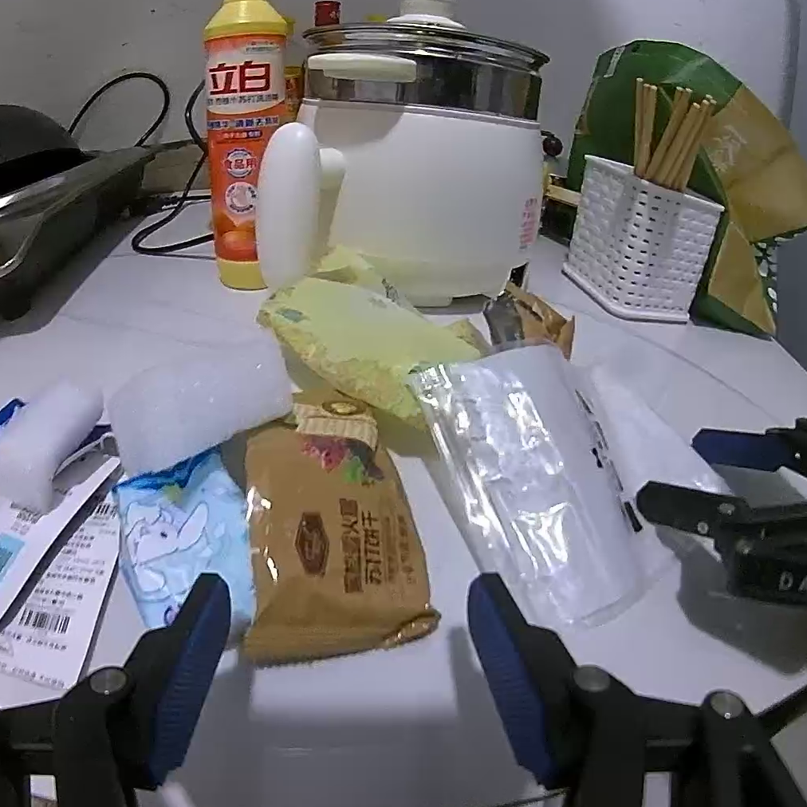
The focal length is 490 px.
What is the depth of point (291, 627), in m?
0.137
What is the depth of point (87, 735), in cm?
5.9
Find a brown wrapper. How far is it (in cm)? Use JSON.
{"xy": [337, 554], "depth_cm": 14.7}
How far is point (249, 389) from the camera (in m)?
0.167
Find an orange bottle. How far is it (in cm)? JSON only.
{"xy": [249, 123], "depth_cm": 24.8}
